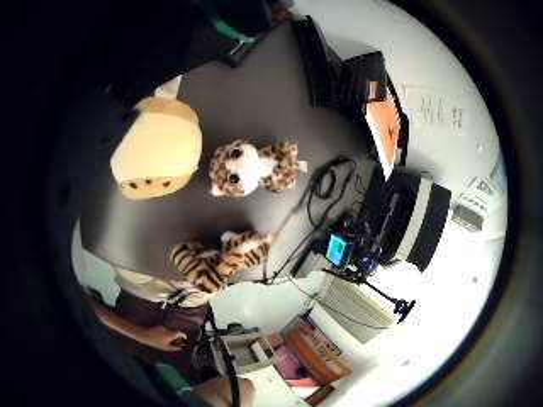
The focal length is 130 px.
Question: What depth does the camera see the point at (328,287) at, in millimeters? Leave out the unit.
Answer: 2173

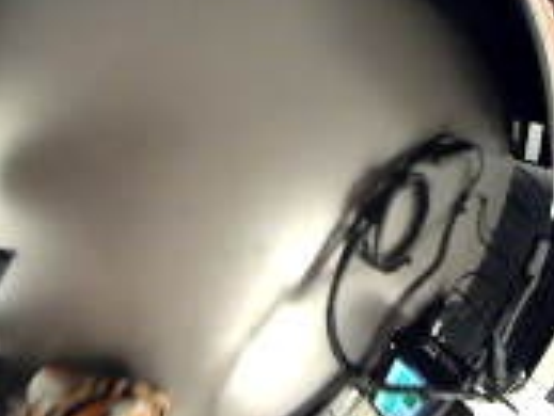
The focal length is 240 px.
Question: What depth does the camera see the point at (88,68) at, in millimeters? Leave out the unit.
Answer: 80

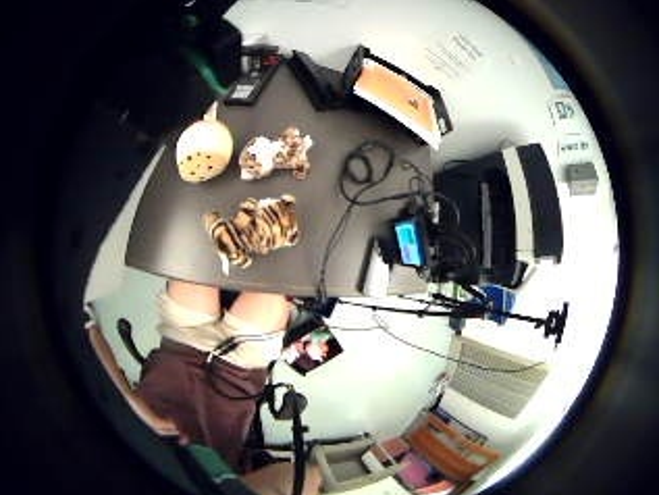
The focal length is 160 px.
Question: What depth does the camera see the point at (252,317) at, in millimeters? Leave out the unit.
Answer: 436

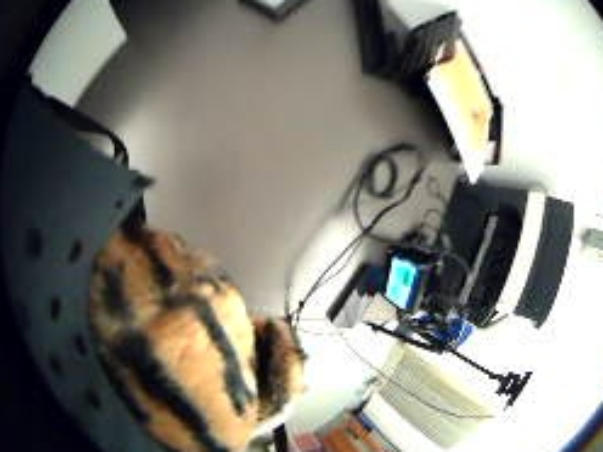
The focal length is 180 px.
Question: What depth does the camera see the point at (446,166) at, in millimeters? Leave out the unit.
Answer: 395

